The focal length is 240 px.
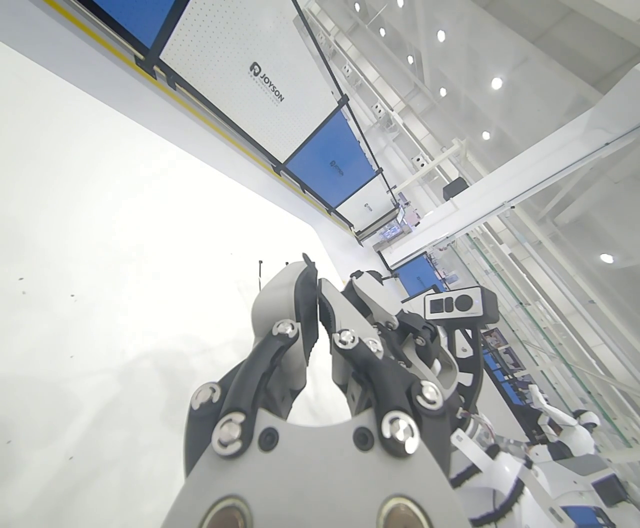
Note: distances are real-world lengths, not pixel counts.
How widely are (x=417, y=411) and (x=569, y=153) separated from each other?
404.4cm

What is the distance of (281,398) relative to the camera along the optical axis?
88 millimetres

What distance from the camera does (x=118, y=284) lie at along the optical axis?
8.18 inches

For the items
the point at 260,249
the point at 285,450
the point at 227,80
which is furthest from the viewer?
the point at 227,80

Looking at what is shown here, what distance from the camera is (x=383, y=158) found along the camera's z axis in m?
4.280

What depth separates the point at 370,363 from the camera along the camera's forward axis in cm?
8.1

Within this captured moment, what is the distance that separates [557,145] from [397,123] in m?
2.452

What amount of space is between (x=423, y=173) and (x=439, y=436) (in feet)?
15.648

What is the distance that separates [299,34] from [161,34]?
828 mm

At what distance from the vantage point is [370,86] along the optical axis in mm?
4157

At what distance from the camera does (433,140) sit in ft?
13.491

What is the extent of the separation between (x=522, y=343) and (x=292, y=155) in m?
4.787

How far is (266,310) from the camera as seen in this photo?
0.102 meters

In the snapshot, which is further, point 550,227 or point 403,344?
point 550,227

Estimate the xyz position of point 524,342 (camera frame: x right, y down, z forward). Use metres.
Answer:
(3.623, 1.103, 3.874)

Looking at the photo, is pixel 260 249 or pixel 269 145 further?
pixel 269 145

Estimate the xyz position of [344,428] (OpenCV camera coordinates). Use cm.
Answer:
(0.8, 4.1, 6.2)

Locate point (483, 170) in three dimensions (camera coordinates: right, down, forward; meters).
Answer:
(2.726, -1.786, 3.653)

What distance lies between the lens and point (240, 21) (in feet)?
4.233

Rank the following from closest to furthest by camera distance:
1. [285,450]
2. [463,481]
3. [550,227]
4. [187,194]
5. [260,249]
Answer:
[285,450], [463,481], [187,194], [260,249], [550,227]

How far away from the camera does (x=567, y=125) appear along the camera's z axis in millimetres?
2411

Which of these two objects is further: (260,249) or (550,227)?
(550,227)

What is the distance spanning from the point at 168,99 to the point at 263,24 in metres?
0.773
